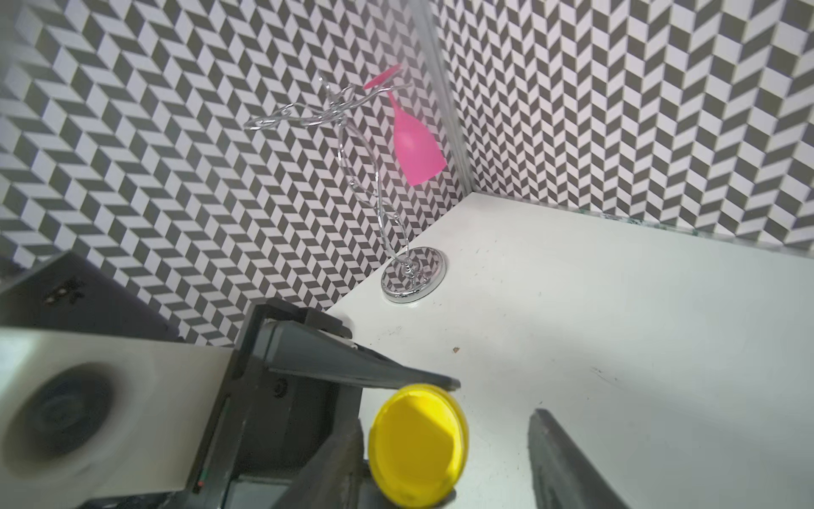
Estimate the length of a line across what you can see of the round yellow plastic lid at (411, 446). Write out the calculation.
True span ≈ 3.1 cm
Edge pixels: (368, 446), (467, 446)
Span in the image = 467 − 368 = 99 px
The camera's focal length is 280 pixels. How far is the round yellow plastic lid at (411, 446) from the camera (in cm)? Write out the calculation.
Distance = focal length × true span ÷ span in the image = 280 × 3.1 ÷ 99 = 8.8 cm
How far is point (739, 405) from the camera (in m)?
0.29
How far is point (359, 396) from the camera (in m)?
0.16
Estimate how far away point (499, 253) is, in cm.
59.3
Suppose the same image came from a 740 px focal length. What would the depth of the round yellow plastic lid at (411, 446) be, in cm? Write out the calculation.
Distance = focal length × true span ÷ span in the image = 740 × 3.1 ÷ 99 = 23.2 cm
